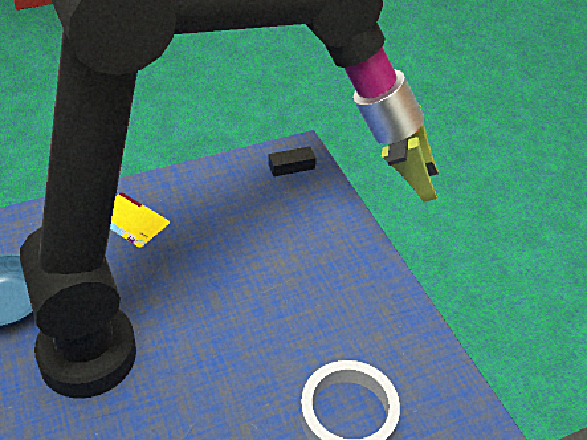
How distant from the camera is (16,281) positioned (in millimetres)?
875

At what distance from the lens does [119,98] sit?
57.1 cm

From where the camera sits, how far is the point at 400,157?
2.552ft

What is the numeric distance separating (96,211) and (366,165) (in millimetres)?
1355

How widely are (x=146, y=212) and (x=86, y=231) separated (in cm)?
31.3

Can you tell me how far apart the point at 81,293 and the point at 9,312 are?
0.21 meters

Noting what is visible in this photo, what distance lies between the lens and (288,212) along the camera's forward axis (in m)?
0.97

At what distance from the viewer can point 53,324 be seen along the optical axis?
2.273 feet

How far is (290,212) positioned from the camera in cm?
97.2

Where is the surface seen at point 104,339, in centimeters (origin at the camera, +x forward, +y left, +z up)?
(76.8, 18.8, -11.8)

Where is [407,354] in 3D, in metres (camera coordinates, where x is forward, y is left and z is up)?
(0.833, -0.123, -0.144)

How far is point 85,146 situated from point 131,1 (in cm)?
13.4

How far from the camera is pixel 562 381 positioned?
1.53 m

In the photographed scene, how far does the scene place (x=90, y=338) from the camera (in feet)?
2.46
